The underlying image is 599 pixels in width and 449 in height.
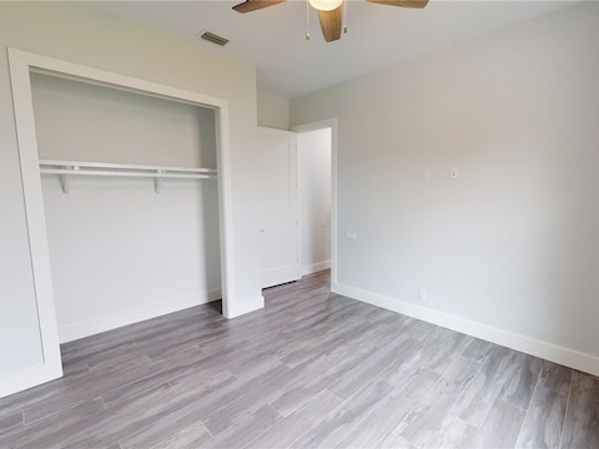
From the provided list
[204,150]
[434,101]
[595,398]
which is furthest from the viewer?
[204,150]

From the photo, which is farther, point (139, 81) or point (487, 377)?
point (139, 81)

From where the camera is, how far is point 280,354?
105 inches

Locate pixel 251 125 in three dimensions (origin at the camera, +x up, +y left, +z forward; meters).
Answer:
(1.12, 0.52, 3.43)

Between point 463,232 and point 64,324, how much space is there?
390 cm

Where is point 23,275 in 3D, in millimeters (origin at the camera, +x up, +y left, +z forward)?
(-361, 1956, 2339)

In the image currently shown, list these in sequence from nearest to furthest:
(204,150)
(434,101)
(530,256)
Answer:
1. (530,256)
2. (434,101)
3. (204,150)

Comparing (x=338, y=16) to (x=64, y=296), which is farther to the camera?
(x=64, y=296)

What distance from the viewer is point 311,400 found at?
6.77ft

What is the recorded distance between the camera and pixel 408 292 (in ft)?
10.9

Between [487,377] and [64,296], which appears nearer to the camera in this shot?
[487,377]

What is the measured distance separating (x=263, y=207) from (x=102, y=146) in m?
1.97

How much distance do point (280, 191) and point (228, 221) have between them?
4.44 ft

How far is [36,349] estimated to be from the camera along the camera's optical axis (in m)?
2.42

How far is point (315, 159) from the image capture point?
16.4 ft

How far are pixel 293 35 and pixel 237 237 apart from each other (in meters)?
2.11

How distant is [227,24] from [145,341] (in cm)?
296

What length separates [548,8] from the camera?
2104mm

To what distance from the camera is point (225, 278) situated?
11.2ft

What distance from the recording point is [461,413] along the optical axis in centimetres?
186

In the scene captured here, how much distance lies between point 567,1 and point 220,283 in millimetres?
4357

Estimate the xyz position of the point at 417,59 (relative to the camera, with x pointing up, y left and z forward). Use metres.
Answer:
(1.73, -1.25, 3.01)

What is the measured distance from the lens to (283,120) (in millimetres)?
4589
